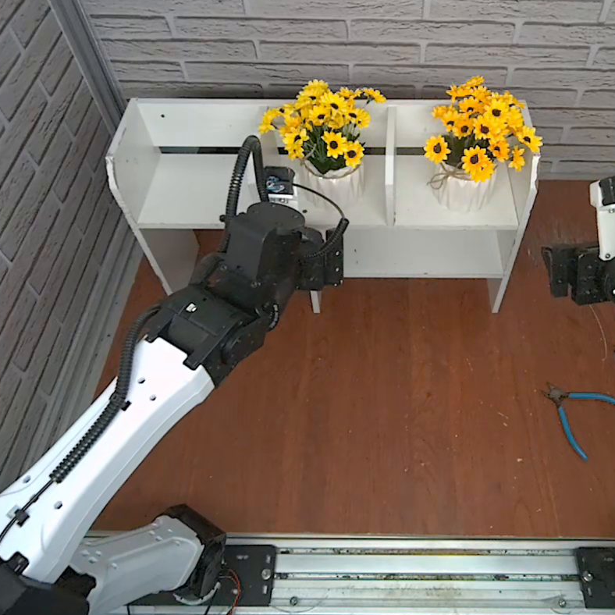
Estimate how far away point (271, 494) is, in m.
0.828
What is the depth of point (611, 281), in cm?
61.6
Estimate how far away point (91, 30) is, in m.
1.006
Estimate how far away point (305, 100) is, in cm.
74.6
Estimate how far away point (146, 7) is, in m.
0.987
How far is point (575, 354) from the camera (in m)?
0.969
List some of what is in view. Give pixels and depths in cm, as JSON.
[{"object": "blue handled pliers", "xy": [559, 398], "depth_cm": 91.7}]
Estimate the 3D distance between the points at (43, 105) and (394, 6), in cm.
60.3
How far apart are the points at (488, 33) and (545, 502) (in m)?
0.780
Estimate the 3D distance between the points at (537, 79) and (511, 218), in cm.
39.6
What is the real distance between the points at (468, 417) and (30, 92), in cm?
85.8
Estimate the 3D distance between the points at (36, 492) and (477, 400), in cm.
65.5
